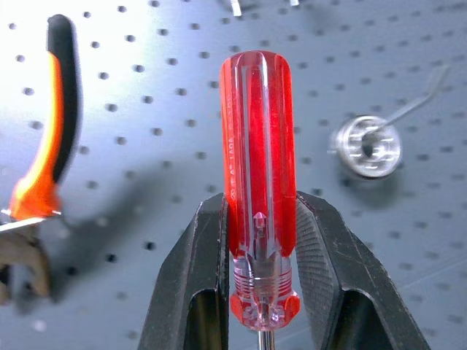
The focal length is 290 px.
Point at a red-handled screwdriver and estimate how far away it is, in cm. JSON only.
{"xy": [255, 76], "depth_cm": 8.7}
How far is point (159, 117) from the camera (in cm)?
21.3
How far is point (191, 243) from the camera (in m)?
0.072
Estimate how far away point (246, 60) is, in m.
0.087
